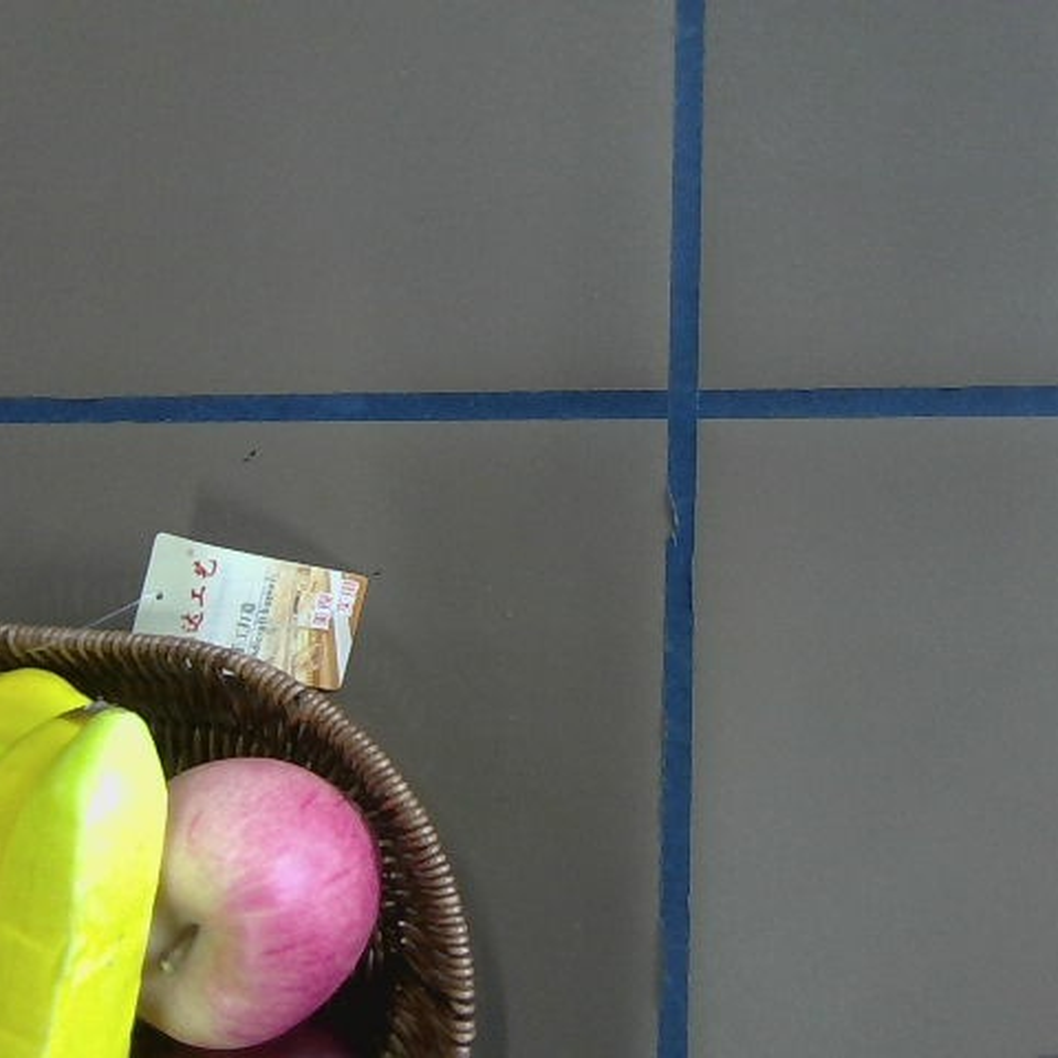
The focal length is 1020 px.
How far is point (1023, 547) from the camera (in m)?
0.334
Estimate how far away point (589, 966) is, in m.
0.351
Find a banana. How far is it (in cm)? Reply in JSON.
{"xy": [54, 990], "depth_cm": 25.2}
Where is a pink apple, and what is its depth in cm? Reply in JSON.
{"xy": [270, 880], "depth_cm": 28.5}
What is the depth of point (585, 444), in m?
0.356
